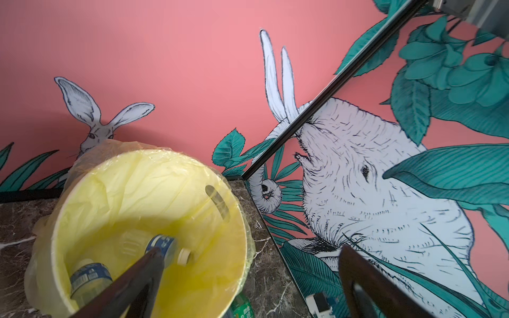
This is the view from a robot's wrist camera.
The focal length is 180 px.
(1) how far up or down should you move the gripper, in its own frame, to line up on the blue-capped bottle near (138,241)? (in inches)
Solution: down by 10.7in
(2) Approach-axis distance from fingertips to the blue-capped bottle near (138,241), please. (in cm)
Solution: around 22.5cm
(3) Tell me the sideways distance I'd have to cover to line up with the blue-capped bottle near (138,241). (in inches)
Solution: left by 10.3in
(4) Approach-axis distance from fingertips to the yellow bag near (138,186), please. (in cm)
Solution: around 22.5cm
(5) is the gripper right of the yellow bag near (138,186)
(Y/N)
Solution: Y
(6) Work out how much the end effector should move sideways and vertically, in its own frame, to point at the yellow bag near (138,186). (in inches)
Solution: left by 8.6in, down by 4.8in
